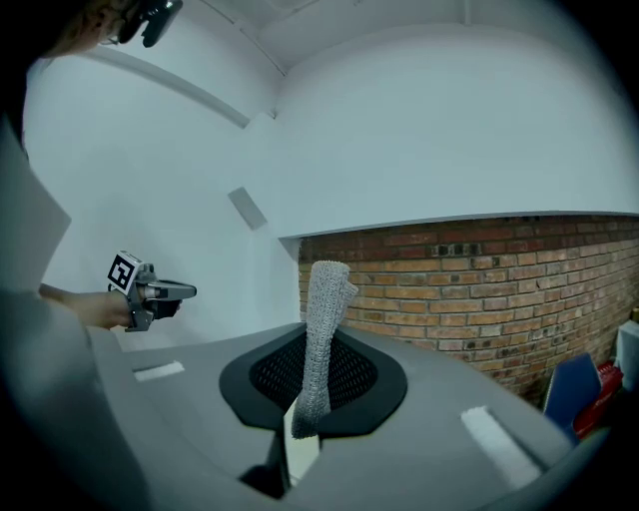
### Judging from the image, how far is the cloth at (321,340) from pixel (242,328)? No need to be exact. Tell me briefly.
The real-world distance between the cloth at (321,340) and pixel (242,328) is approximately 819 mm.

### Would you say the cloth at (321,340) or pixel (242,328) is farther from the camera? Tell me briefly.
Of the cloth at (321,340) and pixel (242,328), the more distant from the viewpoint is pixel (242,328).

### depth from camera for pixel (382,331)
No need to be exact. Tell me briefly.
From the lens, pixel (382,331) is about 619 mm away.

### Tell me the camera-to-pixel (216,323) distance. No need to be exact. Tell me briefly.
From the viewpoint of this photo, pixel (216,323) is 590 mm away.

